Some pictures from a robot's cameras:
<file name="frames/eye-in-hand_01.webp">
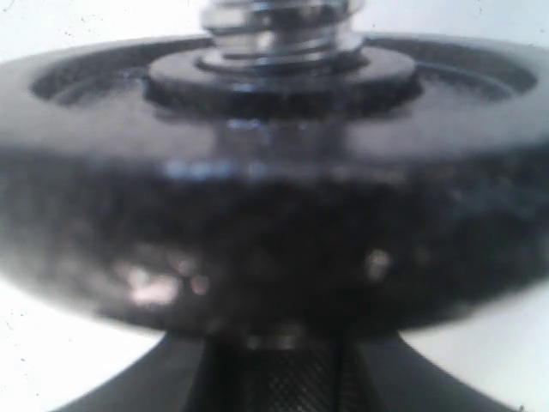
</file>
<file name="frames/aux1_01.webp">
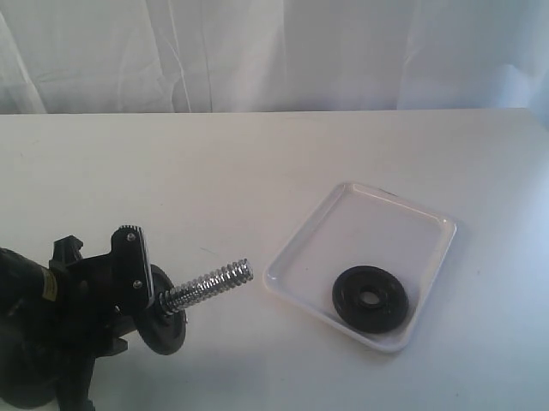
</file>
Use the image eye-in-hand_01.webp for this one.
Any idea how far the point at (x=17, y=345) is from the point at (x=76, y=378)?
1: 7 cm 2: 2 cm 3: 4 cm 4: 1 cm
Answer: 3
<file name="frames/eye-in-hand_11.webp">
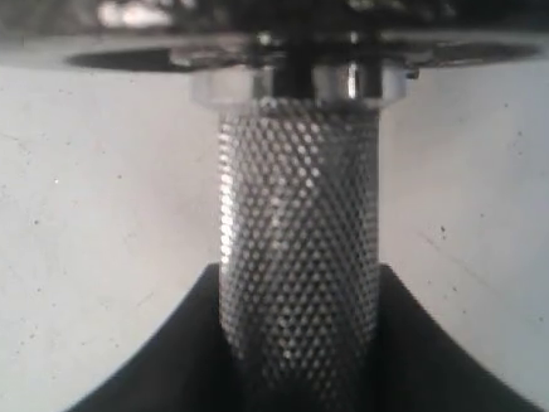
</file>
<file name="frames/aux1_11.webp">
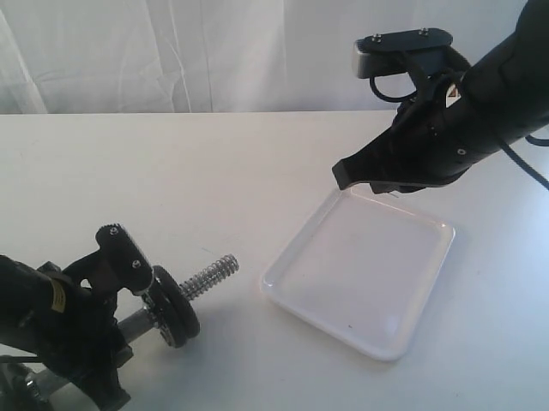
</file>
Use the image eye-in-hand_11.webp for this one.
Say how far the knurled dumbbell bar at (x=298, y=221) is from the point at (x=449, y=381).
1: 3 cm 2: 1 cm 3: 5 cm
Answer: 1
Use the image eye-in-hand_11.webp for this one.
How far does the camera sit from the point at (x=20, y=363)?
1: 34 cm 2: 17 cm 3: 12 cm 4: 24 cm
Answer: 2
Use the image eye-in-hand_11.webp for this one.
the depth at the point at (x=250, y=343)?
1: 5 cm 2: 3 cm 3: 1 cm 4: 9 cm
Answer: 4
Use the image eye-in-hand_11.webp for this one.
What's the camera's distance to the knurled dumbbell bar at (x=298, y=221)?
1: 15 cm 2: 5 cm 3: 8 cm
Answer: 3
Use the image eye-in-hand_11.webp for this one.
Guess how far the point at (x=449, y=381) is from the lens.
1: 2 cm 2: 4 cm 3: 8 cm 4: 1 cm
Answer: 3
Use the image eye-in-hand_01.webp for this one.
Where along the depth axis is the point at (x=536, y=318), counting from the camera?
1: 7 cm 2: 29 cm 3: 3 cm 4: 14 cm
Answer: 4
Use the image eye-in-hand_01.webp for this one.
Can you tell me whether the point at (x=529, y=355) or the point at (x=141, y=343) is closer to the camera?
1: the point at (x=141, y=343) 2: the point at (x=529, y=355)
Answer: 2
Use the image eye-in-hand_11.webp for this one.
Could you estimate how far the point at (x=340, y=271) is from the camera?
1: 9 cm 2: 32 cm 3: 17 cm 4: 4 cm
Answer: 1
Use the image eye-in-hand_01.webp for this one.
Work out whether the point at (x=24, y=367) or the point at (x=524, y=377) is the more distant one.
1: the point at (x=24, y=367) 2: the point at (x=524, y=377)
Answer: 1
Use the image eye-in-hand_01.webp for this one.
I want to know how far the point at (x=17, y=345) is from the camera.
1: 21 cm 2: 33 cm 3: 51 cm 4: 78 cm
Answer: 1
